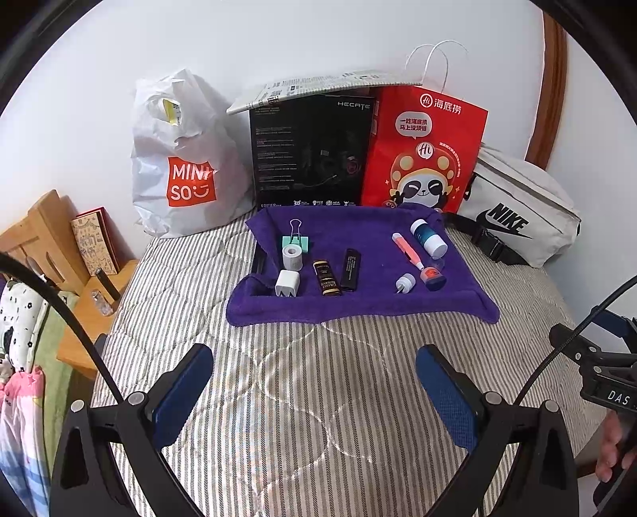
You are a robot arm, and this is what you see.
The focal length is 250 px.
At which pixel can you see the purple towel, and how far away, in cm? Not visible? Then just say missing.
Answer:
(370,306), 30.0 cm
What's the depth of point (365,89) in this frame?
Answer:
32.4 cm
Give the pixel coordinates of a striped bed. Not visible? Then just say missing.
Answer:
(319,398)
